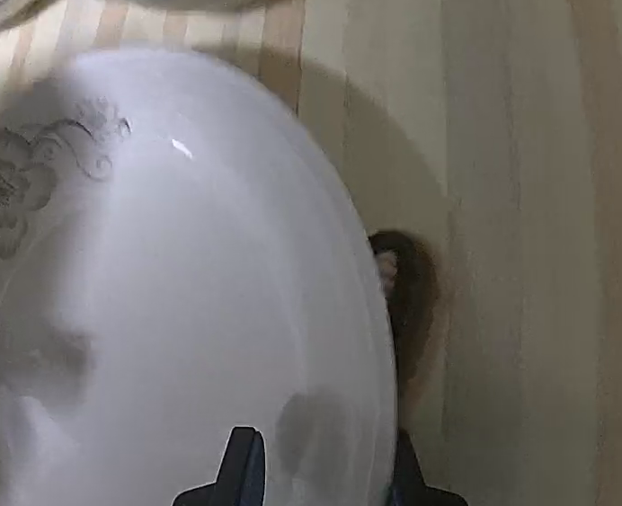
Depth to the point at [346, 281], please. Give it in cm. 10 cm
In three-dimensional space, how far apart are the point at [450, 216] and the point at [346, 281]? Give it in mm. 49 mm
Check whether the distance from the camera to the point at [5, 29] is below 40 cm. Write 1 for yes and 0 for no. 1
